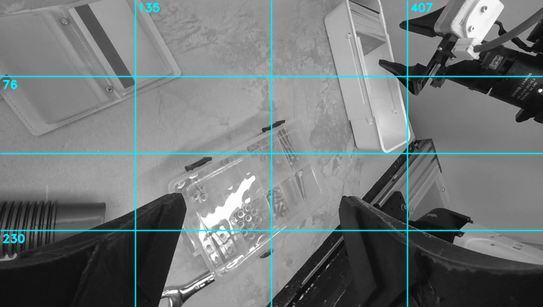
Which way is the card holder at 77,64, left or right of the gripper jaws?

left

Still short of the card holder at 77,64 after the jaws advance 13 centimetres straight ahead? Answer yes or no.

yes

